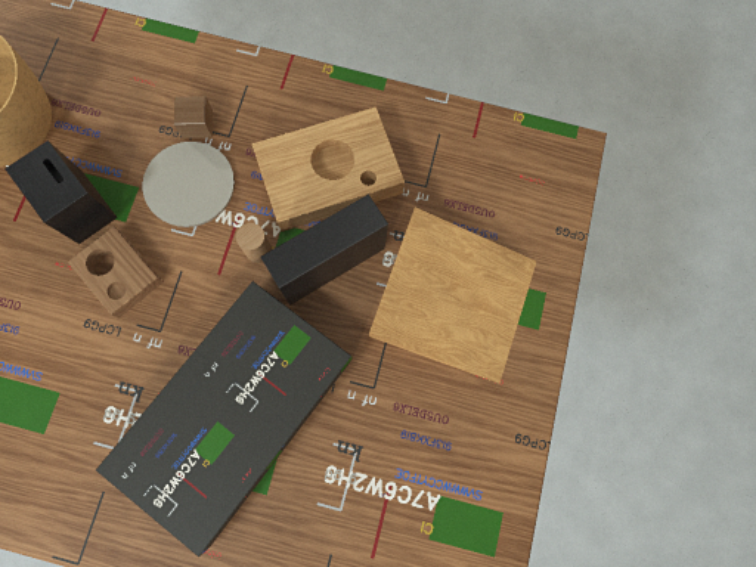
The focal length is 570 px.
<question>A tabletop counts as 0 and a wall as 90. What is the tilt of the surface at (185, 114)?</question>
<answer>Approximately 0°.</answer>
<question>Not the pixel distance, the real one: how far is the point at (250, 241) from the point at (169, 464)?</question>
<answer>Approximately 7.7 inches.</answer>
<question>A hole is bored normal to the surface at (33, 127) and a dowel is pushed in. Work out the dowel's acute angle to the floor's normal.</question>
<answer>Approximately 83°.</answer>
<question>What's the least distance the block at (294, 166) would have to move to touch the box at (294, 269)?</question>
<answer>Approximately 0.7 inches.</answer>
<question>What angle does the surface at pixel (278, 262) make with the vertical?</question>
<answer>Approximately 90°.</answer>
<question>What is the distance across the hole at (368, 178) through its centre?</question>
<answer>Approximately 0.6 inches.</answer>
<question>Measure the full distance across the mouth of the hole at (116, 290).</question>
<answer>Approximately 0.7 inches.</answer>
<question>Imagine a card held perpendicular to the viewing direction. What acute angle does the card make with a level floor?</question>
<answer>Approximately 13°.</answer>
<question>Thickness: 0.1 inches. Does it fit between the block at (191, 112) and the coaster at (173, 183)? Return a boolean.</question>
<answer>True</answer>
